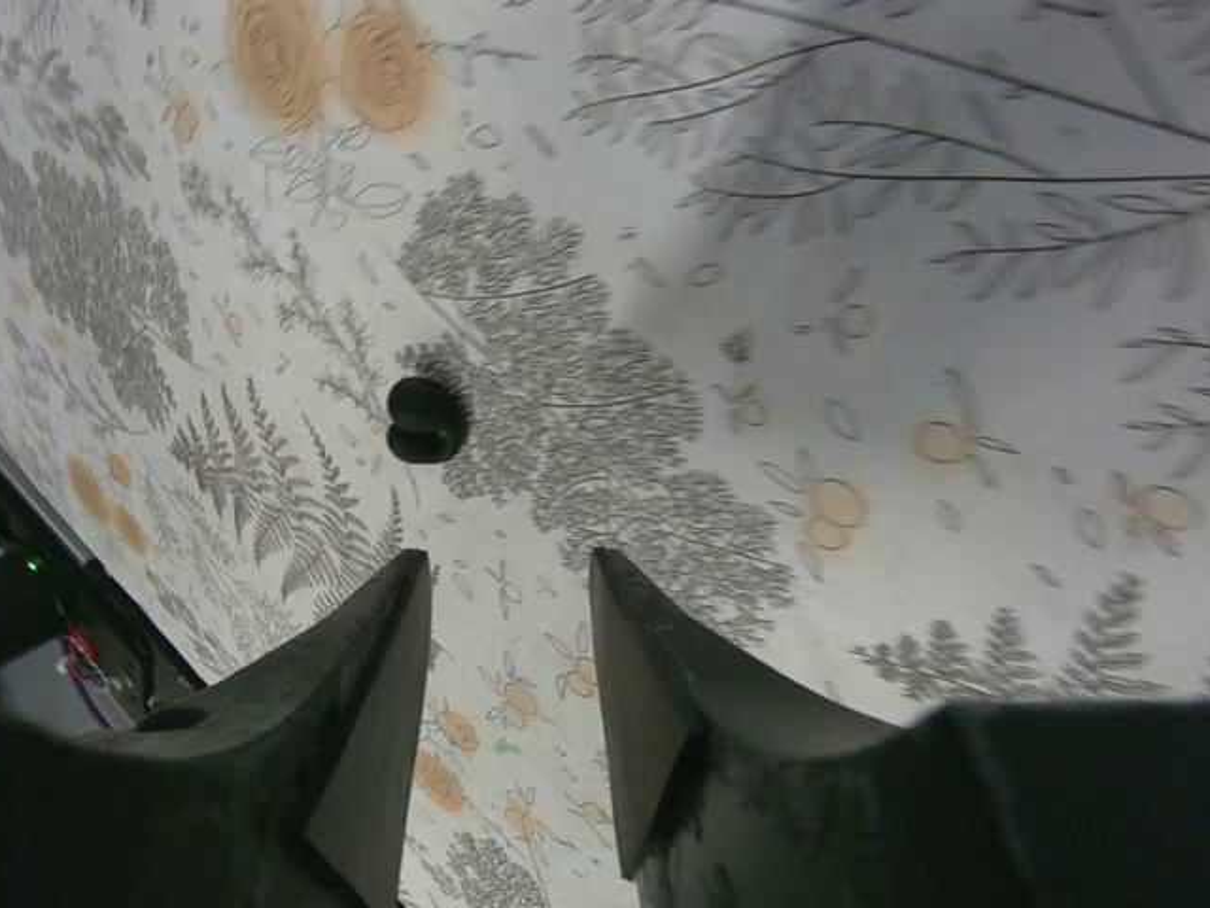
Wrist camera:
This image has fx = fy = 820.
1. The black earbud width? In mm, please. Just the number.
20
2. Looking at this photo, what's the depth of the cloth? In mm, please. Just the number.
145
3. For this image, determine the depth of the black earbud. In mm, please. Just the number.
226
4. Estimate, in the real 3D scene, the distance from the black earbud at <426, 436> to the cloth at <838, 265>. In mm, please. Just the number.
118
